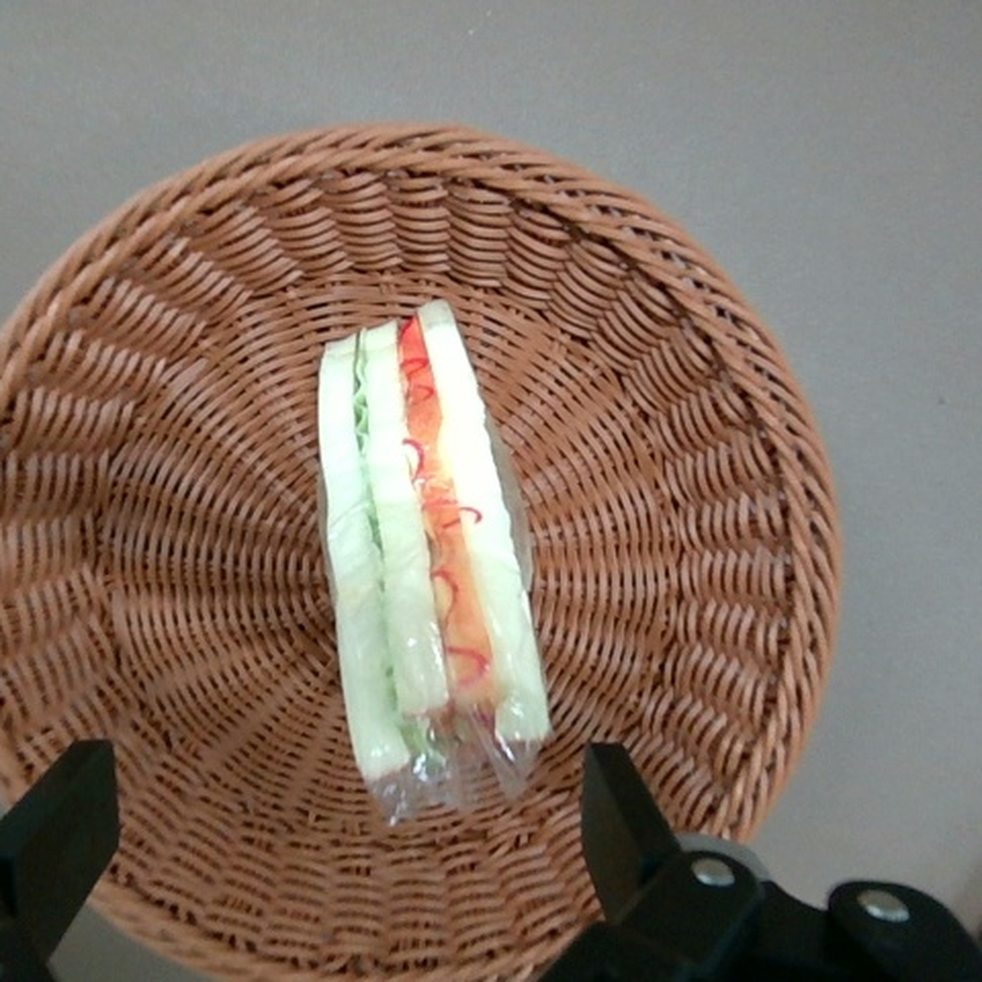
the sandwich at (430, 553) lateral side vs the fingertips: Right.
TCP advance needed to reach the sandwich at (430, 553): 6 centimetres.
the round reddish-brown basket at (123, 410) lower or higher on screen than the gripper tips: Higher.
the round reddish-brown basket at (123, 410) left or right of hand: Left.
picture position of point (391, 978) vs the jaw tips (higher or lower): Lower.
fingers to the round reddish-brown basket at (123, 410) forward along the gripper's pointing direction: 13 centimetres.
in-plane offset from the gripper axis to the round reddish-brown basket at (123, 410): Left 9 centimetres / up 6 centimetres.
